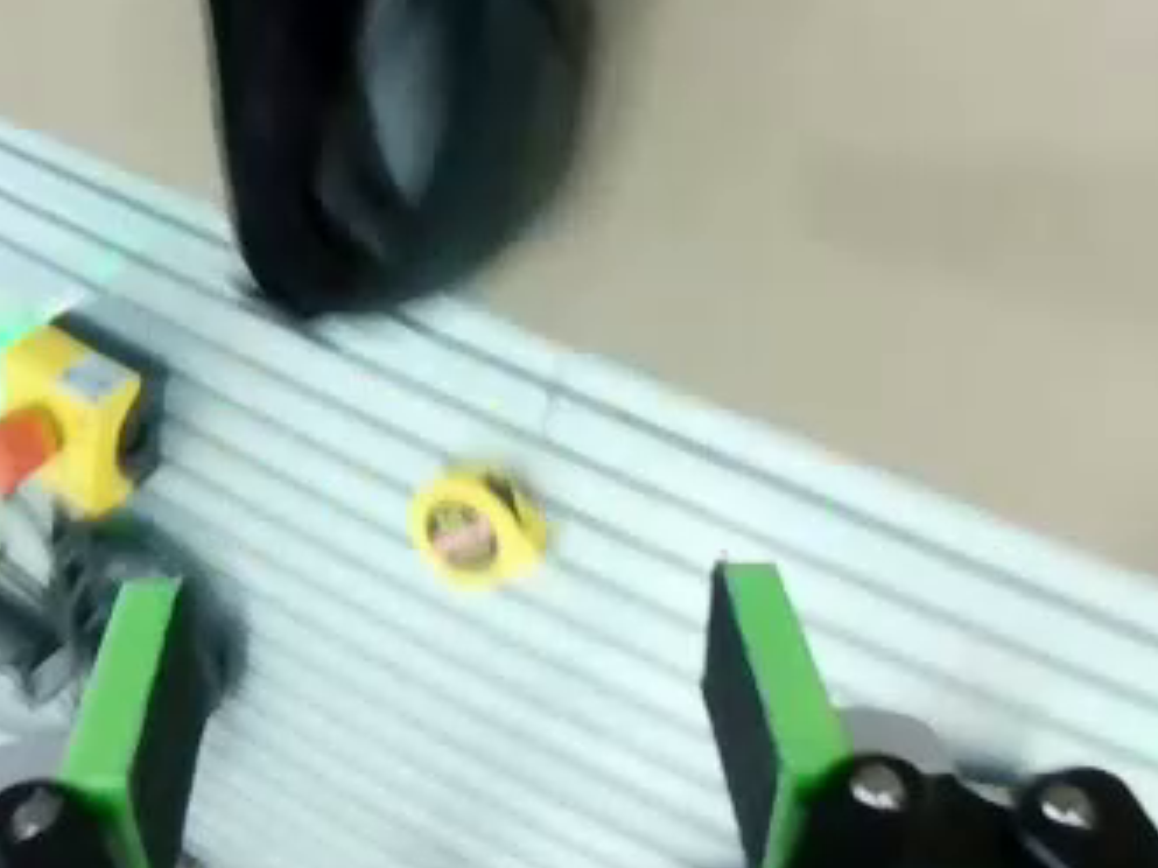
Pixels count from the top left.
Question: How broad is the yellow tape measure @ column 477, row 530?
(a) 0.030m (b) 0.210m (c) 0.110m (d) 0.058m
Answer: d

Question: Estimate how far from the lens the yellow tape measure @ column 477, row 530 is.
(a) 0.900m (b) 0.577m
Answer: b

